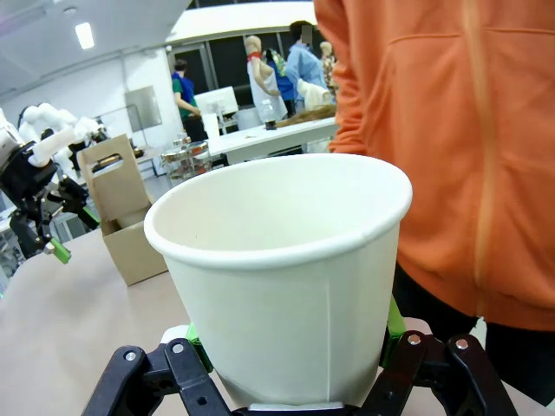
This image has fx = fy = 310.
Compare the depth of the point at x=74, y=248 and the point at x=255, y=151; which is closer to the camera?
the point at x=74, y=248
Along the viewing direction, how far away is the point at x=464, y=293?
28.6 cm
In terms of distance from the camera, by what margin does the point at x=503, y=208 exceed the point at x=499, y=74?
3.6 cm
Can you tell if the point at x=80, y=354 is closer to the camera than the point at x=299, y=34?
yep
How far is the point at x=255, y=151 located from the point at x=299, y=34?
163.4 cm
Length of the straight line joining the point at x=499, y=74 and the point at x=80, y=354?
52.0 cm
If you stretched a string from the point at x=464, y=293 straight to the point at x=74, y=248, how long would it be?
79.9 cm
